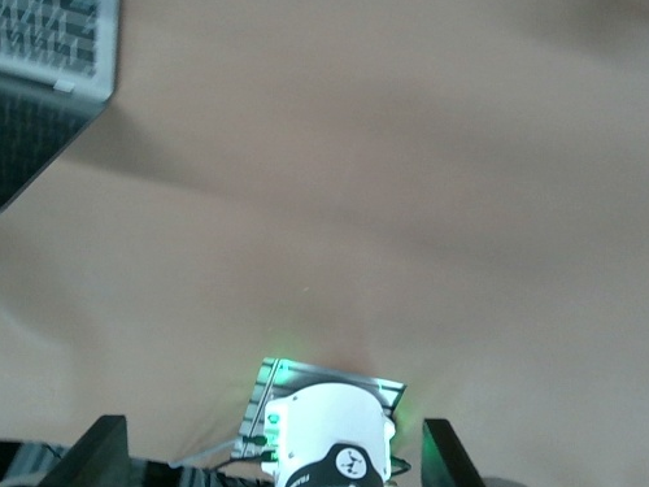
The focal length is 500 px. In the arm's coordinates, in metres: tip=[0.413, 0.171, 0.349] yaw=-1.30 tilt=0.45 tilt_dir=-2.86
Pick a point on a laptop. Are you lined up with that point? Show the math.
Laptop: pixel (7, 16)
Going straight down, the gripper lands at: (293, 104)
Error right in the image ≈ -0.232 m
Error up in the image ≈ 0.081 m
Image right, in the arm's axes = (cos(yaw), sin(yaw)) = (cos(-1.30), sin(-1.30)) = (0.267, -0.964)
Image up, in the arm's axes = (-sin(yaw), cos(yaw)) = (0.964, 0.267)
Move = error right × image right + error up × image up = -0.232 × (0.267, -0.964) + 0.081 × (0.964, 0.267) = (0.016, 0.245) m
Goal = tip + move = (0.413, 0.171) + (0.016, 0.245) = (0.429, 0.416) m
Distance to move = √(0.016² + 0.245²) = 0.246 m
Lined up (within 0.02 m)? 0.246 ≥ 0.02, so no
